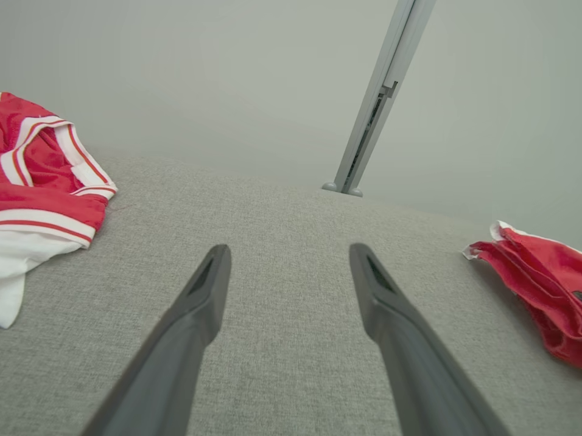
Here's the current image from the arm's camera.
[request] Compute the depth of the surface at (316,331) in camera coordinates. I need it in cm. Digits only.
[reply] 20.4
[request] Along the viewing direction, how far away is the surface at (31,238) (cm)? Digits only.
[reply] 20.0
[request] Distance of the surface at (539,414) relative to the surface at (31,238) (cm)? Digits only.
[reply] 36.8
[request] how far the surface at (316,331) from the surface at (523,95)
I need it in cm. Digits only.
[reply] 80.9
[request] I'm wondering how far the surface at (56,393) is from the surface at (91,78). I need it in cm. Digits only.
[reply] 71.3
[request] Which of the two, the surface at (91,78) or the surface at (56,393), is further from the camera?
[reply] surface at (91,78)
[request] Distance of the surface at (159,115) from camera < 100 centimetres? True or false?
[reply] true
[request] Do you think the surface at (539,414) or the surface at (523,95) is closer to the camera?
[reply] surface at (539,414)
